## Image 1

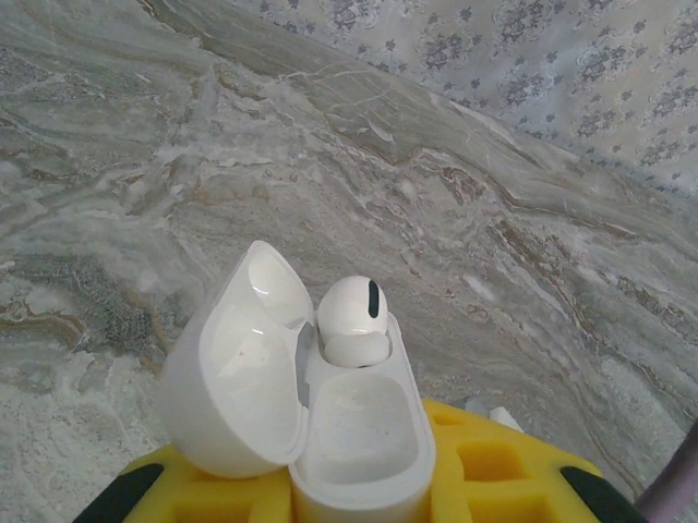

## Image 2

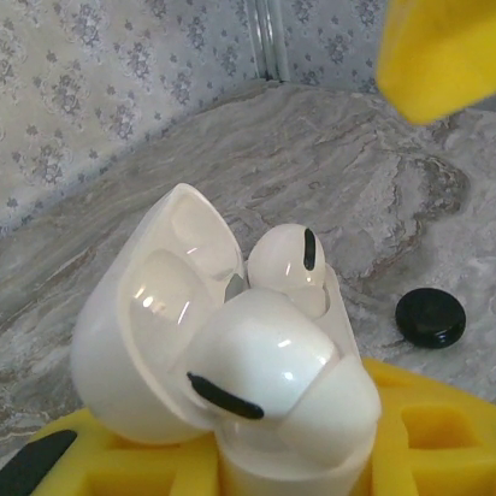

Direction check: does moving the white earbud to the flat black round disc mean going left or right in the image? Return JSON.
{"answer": "right"}
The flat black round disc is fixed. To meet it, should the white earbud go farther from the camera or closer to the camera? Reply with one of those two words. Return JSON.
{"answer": "farther"}
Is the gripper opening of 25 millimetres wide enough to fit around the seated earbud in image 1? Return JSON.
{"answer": true}
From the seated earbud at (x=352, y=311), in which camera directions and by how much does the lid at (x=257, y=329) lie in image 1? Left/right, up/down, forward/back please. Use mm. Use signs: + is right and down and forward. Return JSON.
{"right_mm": -15, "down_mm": 1, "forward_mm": -15}
